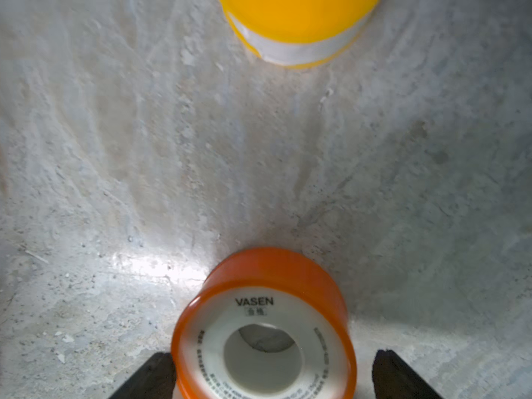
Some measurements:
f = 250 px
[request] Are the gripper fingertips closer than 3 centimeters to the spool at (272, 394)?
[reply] yes
